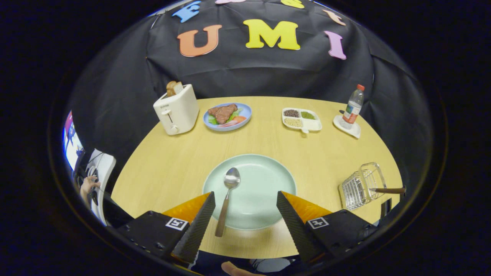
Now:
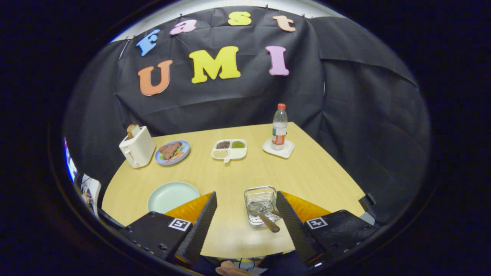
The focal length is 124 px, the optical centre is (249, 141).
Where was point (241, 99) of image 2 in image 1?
[300, 72]
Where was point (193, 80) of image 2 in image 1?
[247, 45]
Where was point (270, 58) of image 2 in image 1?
[329, 41]
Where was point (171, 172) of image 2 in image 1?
[230, 140]
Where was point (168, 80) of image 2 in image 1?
[217, 42]
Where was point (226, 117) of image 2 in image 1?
[281, 87]
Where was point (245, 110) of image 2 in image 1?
[302, 83]
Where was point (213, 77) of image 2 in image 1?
[271, 45]
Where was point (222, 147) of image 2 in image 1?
[291, 115]
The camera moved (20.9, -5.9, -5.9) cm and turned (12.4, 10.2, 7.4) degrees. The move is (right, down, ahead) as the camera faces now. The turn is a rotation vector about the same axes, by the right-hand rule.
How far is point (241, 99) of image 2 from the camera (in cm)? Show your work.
In image 1: (300, 72)
Lens distortion: too large to triangulate
Depth by eye ≈ 86.9 cm
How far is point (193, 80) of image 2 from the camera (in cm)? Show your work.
In image 1: (247, 45)
Lens distortion: too large to triangulate
Depth by eye ≈ 72.8 cm
